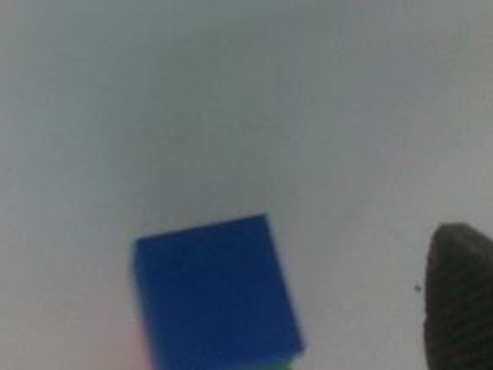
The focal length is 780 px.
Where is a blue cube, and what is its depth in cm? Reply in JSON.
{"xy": [210, 284], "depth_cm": 26.5}
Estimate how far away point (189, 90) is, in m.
0.46
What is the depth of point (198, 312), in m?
0.26
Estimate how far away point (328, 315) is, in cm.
41.3
